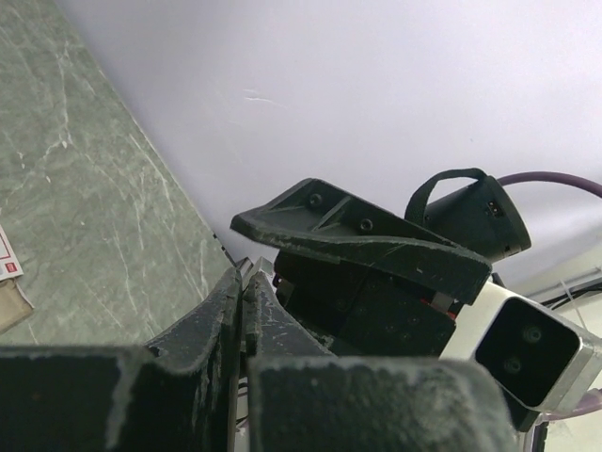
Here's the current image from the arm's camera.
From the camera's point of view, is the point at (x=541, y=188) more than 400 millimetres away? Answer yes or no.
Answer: yes
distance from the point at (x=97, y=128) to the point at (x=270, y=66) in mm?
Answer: ~305 millimetres
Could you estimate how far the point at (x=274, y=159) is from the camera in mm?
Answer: ~755 millimetres
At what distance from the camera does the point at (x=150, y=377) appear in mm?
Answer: ~38 millimetres
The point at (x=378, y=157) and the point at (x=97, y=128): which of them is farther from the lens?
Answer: the point at (x=378, y=157)
